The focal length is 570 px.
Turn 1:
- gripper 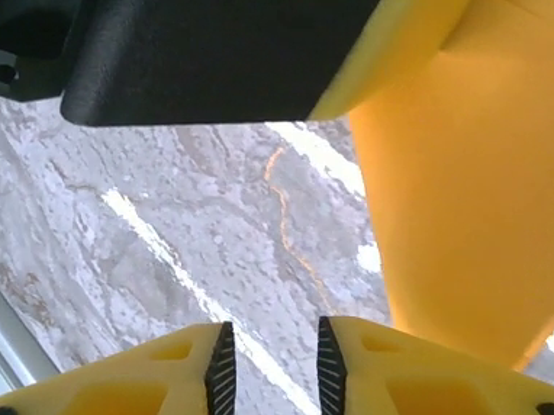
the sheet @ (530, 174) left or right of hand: right
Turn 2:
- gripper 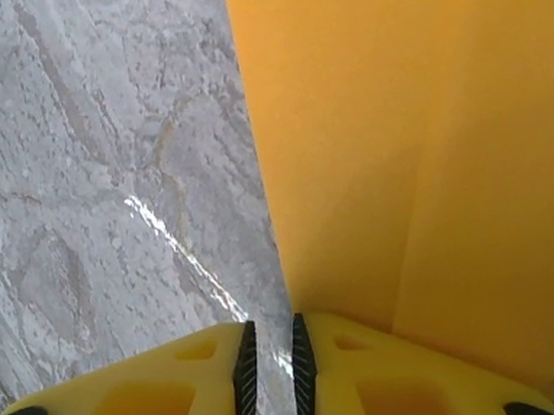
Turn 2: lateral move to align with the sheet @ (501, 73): right: 1.1 inches
